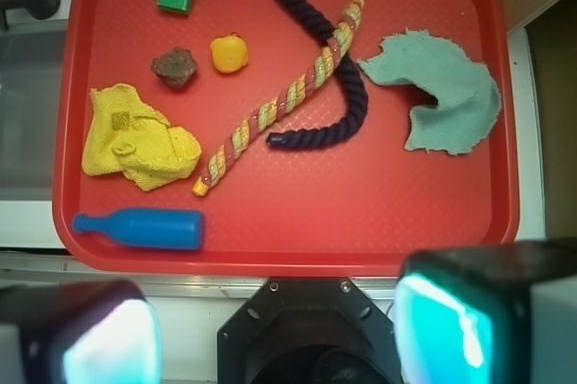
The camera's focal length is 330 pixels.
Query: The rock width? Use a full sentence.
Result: The rock is approximately 3.3 cm in width.
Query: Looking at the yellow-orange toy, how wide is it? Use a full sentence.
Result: A grasp on the yellow-orange toy requires a jaw opening of about 3.1 cm.
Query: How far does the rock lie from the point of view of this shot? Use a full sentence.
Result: The rock lies at roughly 27.4 cm from the camera.
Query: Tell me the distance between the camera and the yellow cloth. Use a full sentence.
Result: Measured from the camera, the yellow cloth is 25.8 cm away.
